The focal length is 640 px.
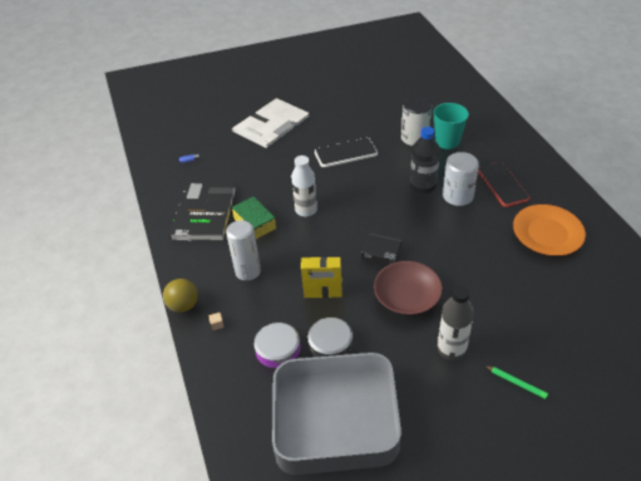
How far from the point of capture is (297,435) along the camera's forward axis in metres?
1.136

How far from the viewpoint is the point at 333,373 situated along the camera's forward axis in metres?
1.216

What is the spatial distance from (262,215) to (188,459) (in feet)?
2.943

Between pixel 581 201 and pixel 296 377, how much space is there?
81.5 cm

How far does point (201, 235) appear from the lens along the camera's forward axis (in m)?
1.472

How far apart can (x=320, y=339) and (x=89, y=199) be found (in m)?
1.863

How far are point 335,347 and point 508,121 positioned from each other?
89.3 cm

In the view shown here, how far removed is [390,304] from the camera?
1.314 m

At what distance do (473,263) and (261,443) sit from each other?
590mm

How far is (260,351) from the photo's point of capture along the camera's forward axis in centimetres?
122.4

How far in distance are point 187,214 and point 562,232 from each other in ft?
2.835

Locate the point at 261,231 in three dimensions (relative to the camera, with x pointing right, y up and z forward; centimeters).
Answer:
(-13.1, 2.0, 146.9)

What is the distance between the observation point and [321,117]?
178.7 cm

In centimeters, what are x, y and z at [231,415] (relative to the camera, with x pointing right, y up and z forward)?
(-15.8, -31.2, 117.5)

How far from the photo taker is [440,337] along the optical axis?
1200 millimetres

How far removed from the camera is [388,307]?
1.284 metres

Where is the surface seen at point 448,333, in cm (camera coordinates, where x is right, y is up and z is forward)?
(23.5, -17.1, 116.8)

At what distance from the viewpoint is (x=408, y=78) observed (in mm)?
1907
